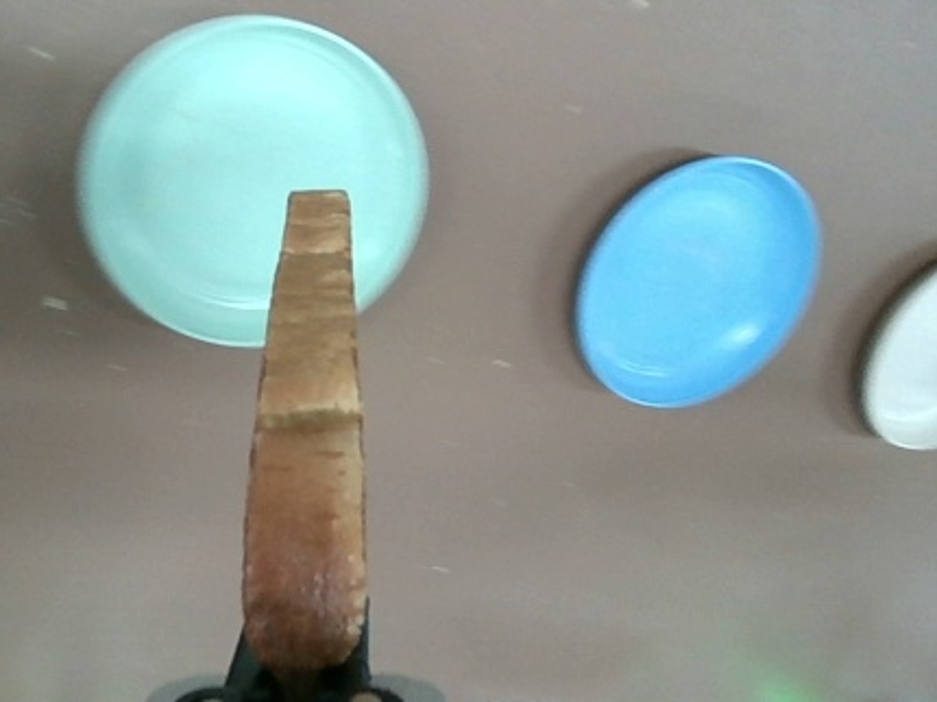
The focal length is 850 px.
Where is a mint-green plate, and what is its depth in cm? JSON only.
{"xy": [238, 114], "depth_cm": 49.2}
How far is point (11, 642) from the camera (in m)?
0.61
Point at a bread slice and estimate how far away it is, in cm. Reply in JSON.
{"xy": [306, 561], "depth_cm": 13.0}
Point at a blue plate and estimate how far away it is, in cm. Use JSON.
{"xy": [698, 277], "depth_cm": 63.4}
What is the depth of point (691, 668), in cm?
85.8
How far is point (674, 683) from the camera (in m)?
0.86
